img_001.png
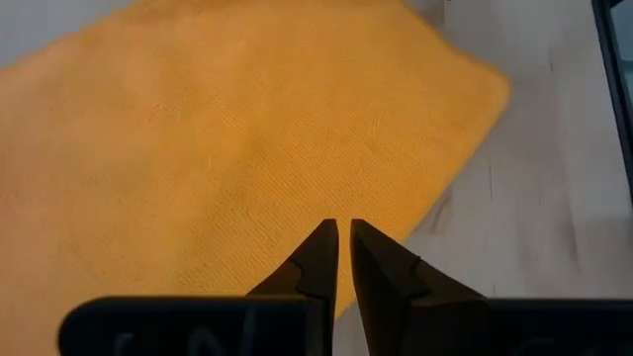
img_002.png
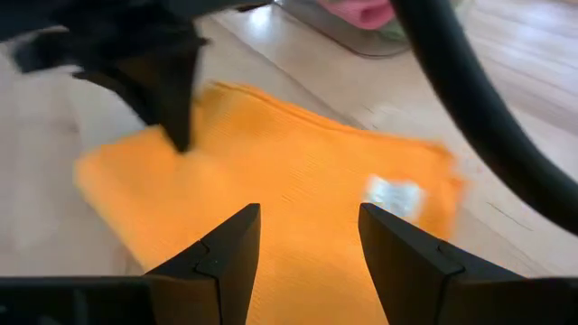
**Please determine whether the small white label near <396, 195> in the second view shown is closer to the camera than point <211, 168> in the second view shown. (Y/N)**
Y

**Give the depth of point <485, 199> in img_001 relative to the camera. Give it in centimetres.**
The depth is 20 centimeters.

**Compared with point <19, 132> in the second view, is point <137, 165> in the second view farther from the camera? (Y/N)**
N

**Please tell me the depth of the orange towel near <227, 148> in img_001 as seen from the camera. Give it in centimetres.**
Its depth is about 16 centimeters.

